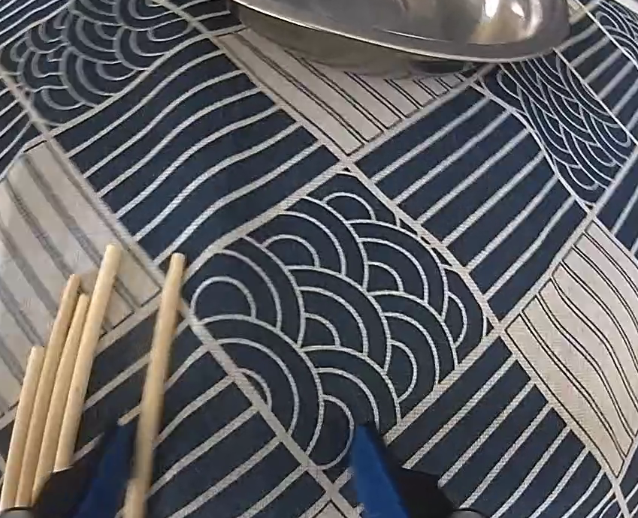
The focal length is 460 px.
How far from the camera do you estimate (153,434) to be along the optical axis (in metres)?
0.113

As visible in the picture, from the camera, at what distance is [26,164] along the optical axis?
0.137 meters

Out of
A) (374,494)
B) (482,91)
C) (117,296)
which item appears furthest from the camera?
(482,91)

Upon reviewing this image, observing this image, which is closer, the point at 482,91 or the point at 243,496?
the point at 243,496

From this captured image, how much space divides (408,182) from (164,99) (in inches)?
3.54

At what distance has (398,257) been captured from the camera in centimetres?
14.4

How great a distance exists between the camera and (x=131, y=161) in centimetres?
14.2

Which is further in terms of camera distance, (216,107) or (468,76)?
(468,76)

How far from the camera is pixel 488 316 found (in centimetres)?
14.3

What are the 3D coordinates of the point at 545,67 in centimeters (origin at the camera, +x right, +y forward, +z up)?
(11.5, 19.7, 9.6)

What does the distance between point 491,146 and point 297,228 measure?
86 millimetres

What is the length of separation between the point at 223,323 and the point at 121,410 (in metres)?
0.038

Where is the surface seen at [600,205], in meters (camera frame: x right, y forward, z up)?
(0.121, 0.171, 0.026)

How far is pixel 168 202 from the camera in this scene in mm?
139

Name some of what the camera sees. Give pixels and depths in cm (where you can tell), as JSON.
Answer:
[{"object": "patterned tablecloth", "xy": [388, 299], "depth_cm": 13.9}, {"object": "single chopstick", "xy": [140, 464]}]

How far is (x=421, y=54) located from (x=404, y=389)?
0.096 metres

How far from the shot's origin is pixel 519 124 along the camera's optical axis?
177mm

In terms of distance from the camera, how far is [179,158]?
145mm
